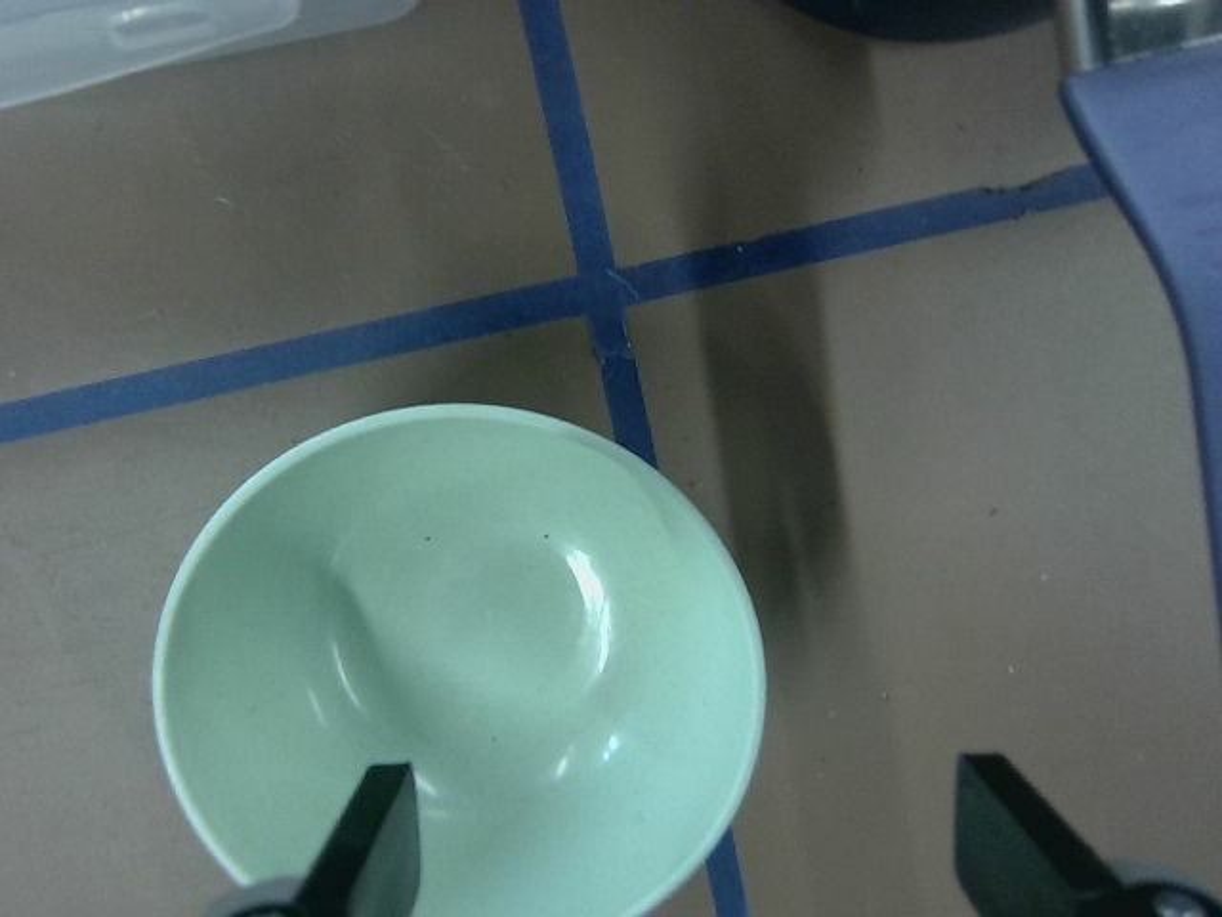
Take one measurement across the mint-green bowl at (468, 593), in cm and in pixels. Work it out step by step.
Physical span ≈ 13.2 cm
Edge pixels: (155, 661), (762, 661)
Span in pixels = 762 - 155 = 607 px
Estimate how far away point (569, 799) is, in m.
0.238
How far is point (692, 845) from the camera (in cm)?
20.8
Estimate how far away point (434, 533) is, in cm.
23.6
